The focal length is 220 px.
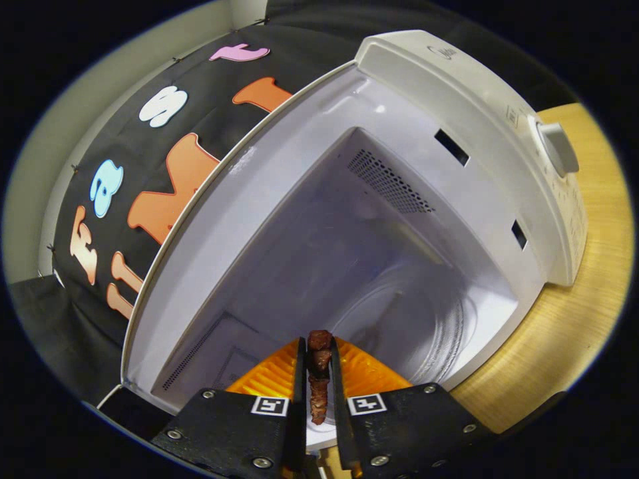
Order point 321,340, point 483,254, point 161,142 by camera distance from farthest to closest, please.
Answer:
1. point 161,142
2. point 321,340
3. point 483,254

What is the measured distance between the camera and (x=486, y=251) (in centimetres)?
9.1

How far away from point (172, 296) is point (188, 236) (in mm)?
33

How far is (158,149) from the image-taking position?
1.538 feet

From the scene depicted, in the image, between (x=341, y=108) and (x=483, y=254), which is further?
(x=483, y=254)

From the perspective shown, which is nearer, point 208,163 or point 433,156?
point 433,156

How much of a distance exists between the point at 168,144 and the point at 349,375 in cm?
74.3

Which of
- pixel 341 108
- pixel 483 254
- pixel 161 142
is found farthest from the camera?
pixel 161 142

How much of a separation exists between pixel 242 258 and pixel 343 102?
0.282 ft

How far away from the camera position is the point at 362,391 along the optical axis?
0.233 ft

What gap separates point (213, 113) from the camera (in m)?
0.48

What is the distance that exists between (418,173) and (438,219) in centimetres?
4.0

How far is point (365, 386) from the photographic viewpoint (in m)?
0.07

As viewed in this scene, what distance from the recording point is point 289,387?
76mm

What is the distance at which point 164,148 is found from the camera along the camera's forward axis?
47.1 centimetres

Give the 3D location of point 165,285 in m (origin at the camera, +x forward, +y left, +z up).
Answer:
(0.075, 0.069, -0.023)

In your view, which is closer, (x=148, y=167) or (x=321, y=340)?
(x=321, y=340)

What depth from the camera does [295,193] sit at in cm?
7.8

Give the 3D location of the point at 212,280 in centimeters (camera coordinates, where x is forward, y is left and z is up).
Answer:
(7.5, 4.2, -1.8)

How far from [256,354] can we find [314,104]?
34.0 cm

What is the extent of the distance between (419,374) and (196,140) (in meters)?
0.72

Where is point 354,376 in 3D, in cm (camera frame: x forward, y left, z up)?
(8.4, -1.8, -7.7)

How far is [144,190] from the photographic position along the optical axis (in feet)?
1.56
